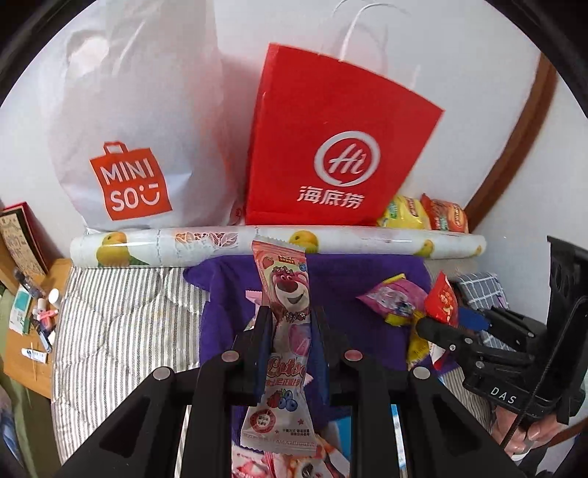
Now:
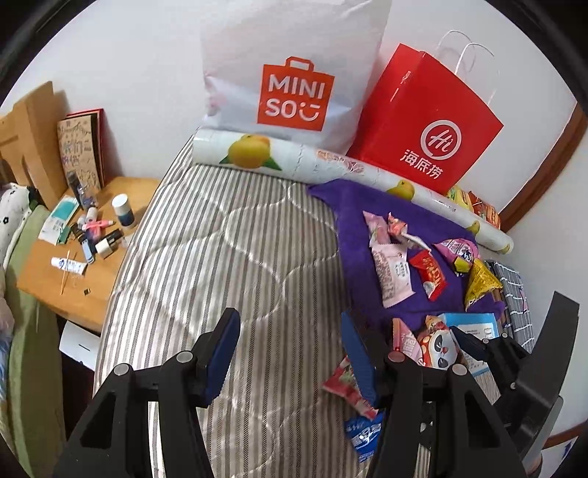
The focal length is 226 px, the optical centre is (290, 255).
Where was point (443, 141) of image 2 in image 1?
[351, 161]
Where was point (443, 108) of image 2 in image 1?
[336, 116]
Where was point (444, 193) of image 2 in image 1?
[377, 219]
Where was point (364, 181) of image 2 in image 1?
[242, 251]
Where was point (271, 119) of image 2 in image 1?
[120, 213]
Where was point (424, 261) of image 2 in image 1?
hidden
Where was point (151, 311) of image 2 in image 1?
[75, 417]
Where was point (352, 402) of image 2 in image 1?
out of view
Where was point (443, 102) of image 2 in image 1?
[333, 108]
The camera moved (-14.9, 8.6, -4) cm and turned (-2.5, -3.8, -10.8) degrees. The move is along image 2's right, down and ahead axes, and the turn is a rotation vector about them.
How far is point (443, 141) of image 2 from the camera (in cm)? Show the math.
In image 1: (351, 161)
Lens distortion: too large to triangulate
Depth by eye ≈ 28.6 cm
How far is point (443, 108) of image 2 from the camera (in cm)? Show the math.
In image 1: (336, 116)
Lens distortion: too large to triangulate
Depth by eye ≈ 23.5 cm
